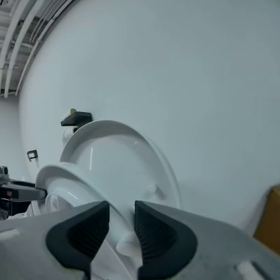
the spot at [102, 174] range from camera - 239 mm
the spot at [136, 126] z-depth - 408 mm
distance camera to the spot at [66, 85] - 570 mm
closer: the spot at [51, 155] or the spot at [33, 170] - the spot at [51, 155]
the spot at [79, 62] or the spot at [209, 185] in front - the spot at [209, 185]
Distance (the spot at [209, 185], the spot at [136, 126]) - 346 mm
